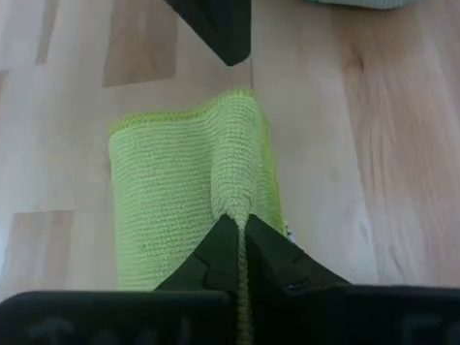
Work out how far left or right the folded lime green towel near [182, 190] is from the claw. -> Roughly 0.8 inches left.
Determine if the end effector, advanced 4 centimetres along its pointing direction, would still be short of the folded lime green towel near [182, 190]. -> no
